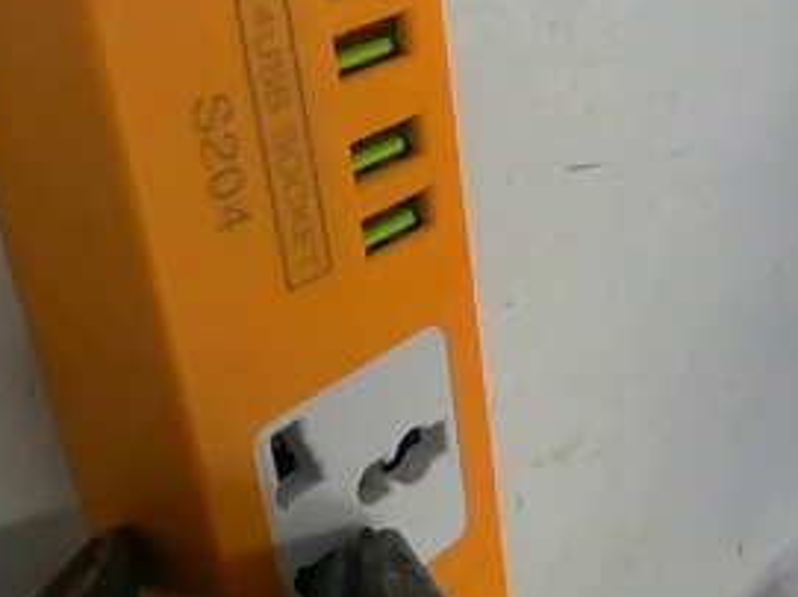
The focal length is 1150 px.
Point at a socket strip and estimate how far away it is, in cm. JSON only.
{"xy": [237, 233], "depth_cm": 12.1}
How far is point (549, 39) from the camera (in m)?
0.20
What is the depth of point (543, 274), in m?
0.22
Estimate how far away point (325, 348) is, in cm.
13.4
